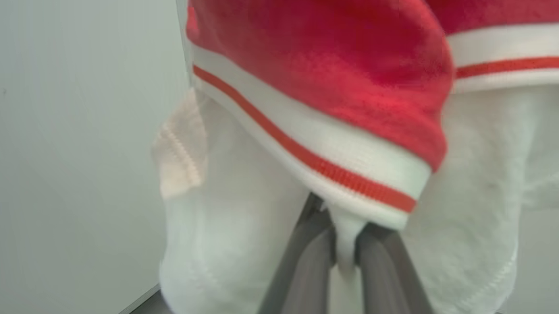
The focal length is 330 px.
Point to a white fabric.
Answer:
[219,264]

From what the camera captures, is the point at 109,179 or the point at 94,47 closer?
the point at 94,47

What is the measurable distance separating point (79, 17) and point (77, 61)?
0.06 m

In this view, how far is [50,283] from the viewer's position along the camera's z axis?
1.847 feet

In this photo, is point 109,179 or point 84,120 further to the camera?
point 109,179

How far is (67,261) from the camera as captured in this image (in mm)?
576

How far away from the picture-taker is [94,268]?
0.62 meters

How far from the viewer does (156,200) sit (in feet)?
2.22

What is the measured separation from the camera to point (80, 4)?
48.7cm

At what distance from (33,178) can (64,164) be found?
41 mm

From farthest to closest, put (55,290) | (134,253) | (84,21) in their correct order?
(134,253), (55,290), (84,21)

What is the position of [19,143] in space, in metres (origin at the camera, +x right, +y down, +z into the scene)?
(-0.339, -0.019, 0.480)

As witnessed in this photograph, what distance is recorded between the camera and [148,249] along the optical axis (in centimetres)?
69.7

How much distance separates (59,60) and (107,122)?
0.371 feet

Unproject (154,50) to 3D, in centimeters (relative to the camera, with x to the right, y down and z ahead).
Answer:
(-21.1, -18.2, 59.1)

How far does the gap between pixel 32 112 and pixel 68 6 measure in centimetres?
15.0

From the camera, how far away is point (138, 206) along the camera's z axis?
651mm

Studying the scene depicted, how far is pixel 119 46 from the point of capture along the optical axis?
545 mm
